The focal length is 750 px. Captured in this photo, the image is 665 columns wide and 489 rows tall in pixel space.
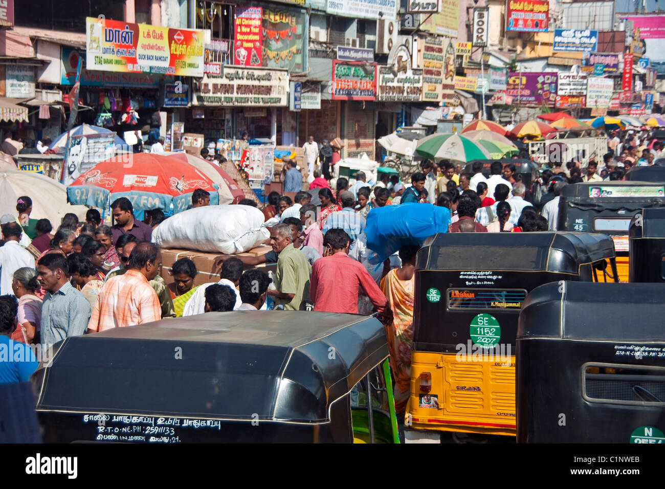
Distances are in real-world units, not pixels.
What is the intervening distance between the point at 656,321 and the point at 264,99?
20460mm

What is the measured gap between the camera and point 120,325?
5.45 m

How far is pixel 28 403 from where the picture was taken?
9.54 feet

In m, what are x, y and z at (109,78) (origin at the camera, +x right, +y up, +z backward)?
(-5.48, 4.10, -18.48)

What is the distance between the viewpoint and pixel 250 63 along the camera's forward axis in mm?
23672

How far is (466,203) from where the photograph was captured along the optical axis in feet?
26.4

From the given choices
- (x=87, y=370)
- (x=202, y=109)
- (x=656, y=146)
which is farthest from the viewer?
(x=656, y=146)

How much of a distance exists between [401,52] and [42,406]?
28234 millimetres

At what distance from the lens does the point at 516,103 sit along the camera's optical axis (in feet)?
144

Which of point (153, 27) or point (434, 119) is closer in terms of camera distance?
point (153, 27)

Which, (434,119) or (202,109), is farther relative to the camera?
(434,119)

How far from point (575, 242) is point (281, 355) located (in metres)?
3.52

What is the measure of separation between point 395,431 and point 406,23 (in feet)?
97.9

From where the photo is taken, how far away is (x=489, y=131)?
20.0 meters

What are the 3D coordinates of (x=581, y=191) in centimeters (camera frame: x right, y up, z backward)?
(292, 63, -880)

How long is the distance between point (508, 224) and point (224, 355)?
281 inches

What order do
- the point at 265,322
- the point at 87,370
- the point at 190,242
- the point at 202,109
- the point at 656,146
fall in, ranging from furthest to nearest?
the point at 656,146 → the point at 202,109 → the point at 190,242 → the point at 265,322 → the point at 87,370

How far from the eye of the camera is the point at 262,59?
79.8ft

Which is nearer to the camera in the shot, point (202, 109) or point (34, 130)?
point (34, 130)

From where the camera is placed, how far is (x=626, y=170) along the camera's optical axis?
700 inches

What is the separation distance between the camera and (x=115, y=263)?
7.68 m

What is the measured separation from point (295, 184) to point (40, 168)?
5193 mm

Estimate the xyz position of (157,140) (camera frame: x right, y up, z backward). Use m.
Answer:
(-4.63, 2.75, -19.88)
